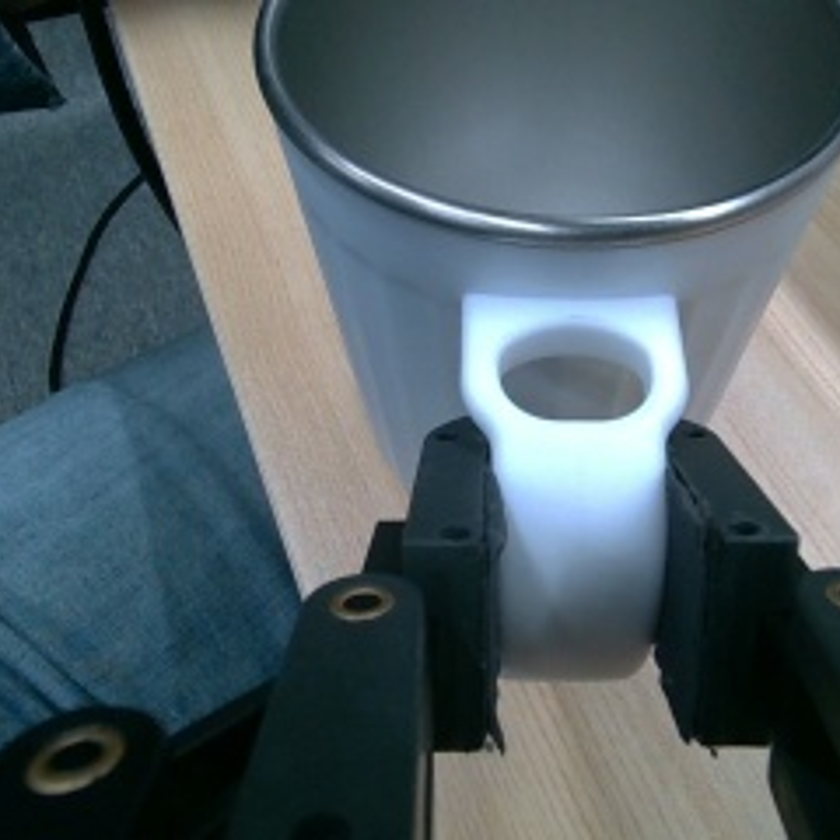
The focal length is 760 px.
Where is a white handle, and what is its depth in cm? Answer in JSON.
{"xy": [572, 509], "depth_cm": 7.5}
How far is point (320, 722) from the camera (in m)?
0.05
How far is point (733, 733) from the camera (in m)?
0.07
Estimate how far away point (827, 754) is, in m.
0.06
